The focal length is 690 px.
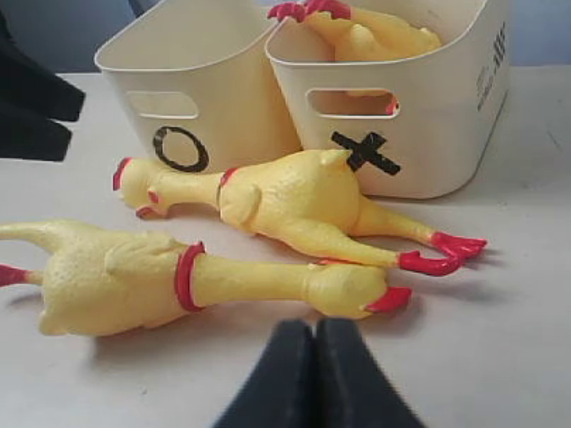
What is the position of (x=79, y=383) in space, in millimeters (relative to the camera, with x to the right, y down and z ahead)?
(-155, 128, 543)

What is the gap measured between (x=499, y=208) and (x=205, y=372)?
26.8 centimetres

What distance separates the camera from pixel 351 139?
0.578 metres

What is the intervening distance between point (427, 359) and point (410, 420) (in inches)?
15.75

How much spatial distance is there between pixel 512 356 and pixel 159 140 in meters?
0.383

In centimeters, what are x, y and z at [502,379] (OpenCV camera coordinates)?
(13.8, 10.5, 44.3)

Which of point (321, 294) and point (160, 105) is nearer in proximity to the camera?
point (321, 294)

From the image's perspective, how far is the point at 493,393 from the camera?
1.432 ft

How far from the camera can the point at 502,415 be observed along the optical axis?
16.66 inches

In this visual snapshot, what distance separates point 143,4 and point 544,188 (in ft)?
2.998

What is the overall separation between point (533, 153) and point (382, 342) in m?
0.244

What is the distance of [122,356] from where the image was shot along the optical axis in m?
0.553

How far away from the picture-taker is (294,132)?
66.8 cm

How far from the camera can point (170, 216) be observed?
0.689m

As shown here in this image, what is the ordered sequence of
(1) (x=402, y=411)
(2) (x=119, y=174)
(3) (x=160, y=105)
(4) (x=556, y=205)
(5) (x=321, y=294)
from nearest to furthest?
(1) (x=402, y=411), (5) (x=321, y=294), (4) (x=556, y=205), (3) (x=160, y=105), (2) (x=119, y=174)

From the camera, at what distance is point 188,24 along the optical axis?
0.786 metres

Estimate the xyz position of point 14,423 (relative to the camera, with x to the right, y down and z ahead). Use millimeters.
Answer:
(-197, 152, 530)

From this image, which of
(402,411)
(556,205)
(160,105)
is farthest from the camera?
(160,105)

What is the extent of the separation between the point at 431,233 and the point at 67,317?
0.281 meters

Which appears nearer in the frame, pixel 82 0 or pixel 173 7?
pixel 173 7

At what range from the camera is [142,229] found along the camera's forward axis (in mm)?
685

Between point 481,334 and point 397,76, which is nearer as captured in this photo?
point 481,334

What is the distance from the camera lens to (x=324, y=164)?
54.5 cm
